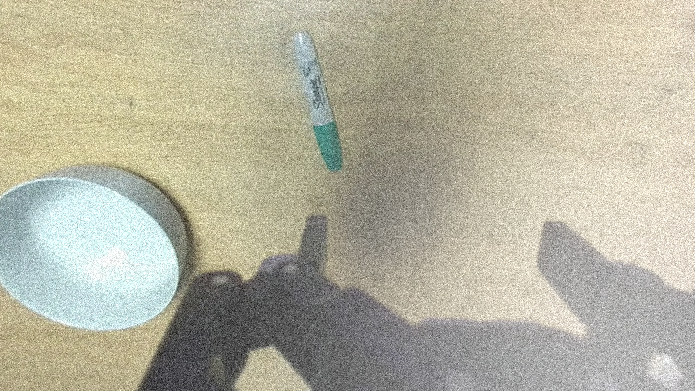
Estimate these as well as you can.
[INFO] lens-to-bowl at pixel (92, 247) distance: 17.9 in.
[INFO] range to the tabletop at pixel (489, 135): 16.6 in.
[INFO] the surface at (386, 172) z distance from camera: 17.2 in.
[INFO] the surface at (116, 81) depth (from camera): 15.0 in.
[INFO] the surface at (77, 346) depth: 21.0 in.
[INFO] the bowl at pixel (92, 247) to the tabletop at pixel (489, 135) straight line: 18.1 in.
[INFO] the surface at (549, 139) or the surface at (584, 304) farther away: The surface at (549, 139).
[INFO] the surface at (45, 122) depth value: 15.6 in.
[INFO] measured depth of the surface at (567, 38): 15.0 in.
